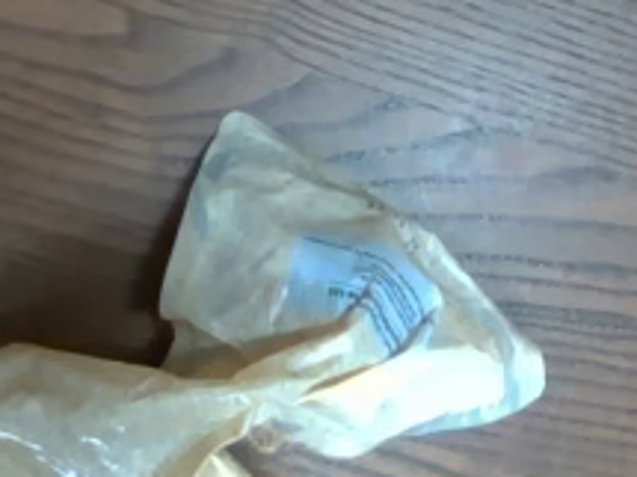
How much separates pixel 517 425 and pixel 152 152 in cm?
17.0

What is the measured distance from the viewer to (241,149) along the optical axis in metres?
0.34

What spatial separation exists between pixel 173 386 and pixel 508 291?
0.439 ft

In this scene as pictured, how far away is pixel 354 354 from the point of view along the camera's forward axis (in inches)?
11.85

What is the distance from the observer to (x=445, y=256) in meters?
0.35

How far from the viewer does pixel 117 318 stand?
346 mm

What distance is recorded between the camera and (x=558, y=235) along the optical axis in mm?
364

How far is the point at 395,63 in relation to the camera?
35.2 centimetres

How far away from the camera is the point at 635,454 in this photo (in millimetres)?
375

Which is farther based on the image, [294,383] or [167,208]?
[167,208]

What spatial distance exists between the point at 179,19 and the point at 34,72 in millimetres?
55

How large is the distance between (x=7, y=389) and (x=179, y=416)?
58 mm

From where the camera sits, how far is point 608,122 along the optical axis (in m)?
0.36

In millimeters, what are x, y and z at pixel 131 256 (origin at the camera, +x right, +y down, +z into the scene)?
(-68, 6, 345)

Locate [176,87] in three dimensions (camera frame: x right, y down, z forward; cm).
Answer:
(-5.1, -5.4, 34.2)

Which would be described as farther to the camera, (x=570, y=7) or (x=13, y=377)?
(x=570, y=7)

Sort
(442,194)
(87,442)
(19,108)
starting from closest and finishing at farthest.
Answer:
(87,442) → (19,108) → (442,194)

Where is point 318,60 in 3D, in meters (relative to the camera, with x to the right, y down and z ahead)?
(-0.001, -0.064, 0.348)

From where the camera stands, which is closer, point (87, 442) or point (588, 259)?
point (87, 442)

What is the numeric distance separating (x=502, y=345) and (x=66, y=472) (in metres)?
0.15

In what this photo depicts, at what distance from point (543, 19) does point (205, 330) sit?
166 mm

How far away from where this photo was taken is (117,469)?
0.30m

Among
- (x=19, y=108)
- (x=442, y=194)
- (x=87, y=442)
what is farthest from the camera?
(x=442, y=194)
